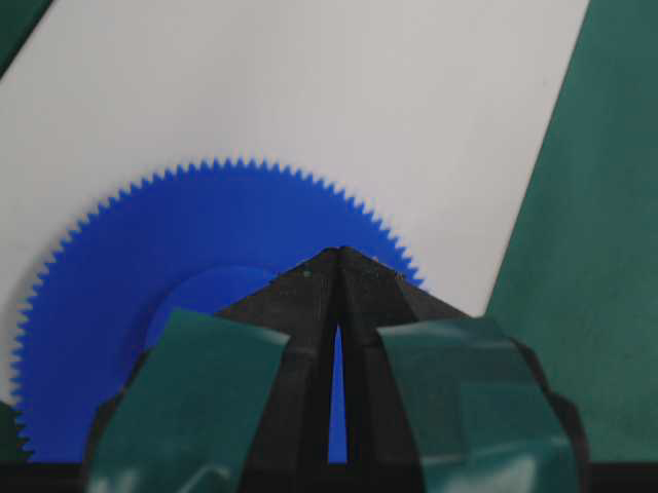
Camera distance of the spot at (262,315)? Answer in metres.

0.100 m

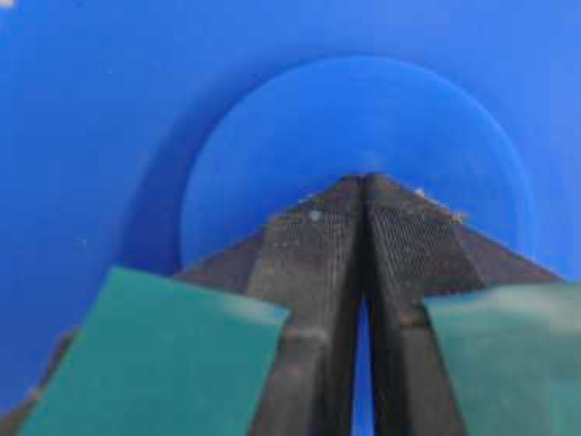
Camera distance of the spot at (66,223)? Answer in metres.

0.162 m

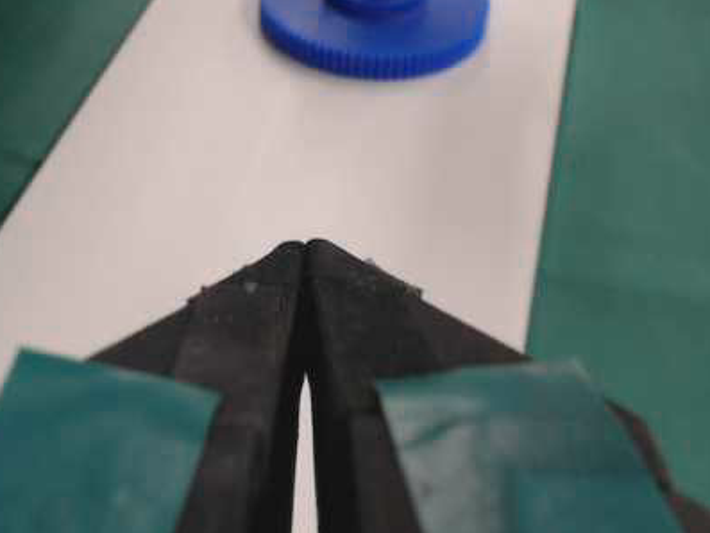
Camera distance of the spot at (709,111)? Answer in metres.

0.535 m

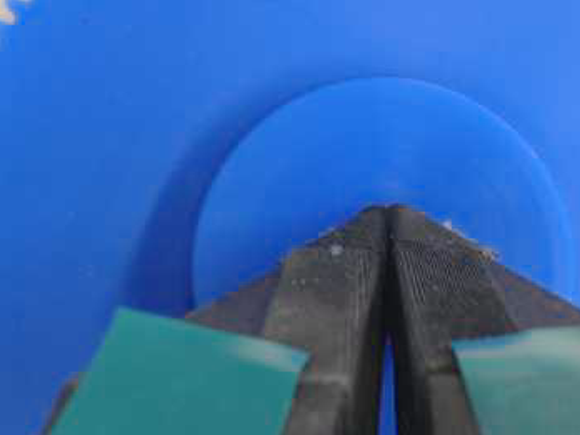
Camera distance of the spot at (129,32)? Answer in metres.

0.162 m

